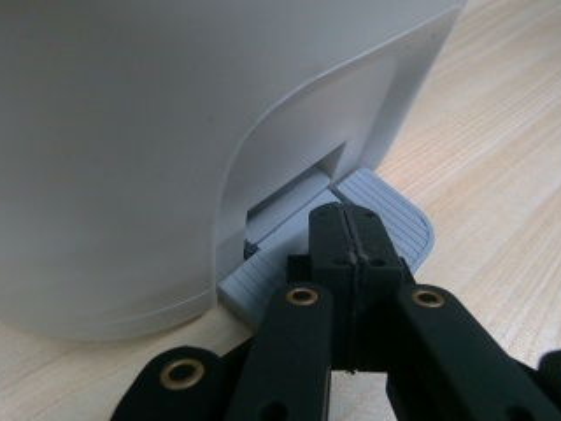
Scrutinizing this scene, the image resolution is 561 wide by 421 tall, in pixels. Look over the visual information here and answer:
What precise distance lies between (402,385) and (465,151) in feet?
0.440

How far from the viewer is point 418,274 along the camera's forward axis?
127 millimetres

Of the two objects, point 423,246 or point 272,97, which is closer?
point 272,97

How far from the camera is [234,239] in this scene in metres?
0.094

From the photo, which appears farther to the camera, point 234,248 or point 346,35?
point 234,248

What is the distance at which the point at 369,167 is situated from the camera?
13.8cm

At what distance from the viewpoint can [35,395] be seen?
0.318 ft

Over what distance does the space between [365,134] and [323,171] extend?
2.1 centimetres

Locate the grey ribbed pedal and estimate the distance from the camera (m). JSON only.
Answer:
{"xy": [390, 206], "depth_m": 0.117}

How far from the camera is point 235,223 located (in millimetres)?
89

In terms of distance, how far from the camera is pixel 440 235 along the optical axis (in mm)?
138

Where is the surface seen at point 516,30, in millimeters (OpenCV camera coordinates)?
(162, -124, 249)

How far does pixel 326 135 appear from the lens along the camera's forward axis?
9.7 centimetres

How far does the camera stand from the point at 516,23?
0.255 metres

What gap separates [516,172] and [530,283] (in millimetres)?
57

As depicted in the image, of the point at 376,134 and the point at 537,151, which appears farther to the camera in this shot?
the point at 537,151

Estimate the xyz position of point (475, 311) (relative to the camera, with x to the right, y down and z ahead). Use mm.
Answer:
(65, 33, 121)

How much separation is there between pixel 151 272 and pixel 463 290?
0.335 ft
